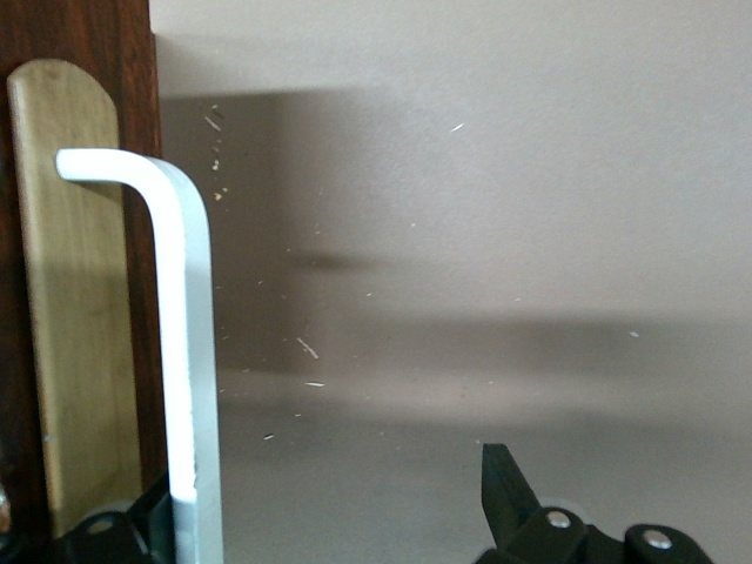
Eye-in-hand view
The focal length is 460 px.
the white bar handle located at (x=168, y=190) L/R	Left
